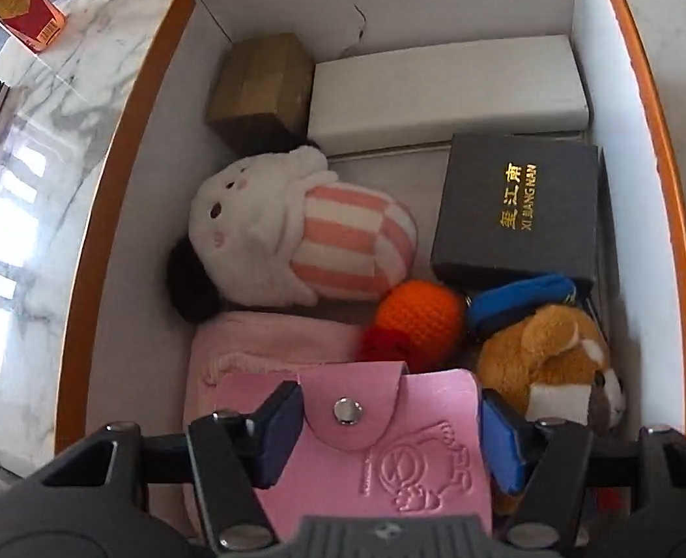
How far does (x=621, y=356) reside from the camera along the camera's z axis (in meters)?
0.183

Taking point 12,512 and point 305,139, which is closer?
point 12,512

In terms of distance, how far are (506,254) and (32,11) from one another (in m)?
0.612

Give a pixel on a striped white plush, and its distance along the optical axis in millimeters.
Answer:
(296, 226), 217 millimeters

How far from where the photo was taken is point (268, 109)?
0.249 m

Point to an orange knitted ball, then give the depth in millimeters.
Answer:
(419, 321), 207 millimeters

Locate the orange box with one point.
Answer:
(680,206)

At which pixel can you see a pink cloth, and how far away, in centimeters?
(270,350), 22.0 centimeters

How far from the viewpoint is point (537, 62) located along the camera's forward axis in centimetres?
23.6

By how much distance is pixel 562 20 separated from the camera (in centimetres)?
22.6

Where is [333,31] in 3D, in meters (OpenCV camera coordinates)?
(-0.009, -0.146, 0.262)

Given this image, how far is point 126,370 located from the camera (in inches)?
8.13

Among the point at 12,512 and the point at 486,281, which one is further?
the point at 486,281

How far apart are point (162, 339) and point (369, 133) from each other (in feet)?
0.502

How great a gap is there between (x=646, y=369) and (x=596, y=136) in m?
0.129

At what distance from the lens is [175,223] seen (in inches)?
9.53

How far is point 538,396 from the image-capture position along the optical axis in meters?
0.154

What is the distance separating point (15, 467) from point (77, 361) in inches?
9.06

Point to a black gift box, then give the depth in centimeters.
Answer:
(520, 206), 21.3 centimeters

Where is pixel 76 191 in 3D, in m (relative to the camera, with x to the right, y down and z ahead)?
(-0.229, -0.075, 0.368)

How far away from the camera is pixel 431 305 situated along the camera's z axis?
8.23 inches

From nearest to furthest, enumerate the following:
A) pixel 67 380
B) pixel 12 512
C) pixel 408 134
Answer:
pixel 12 512, pixel 67 380, pixel 408 134

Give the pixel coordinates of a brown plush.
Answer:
(556,363)
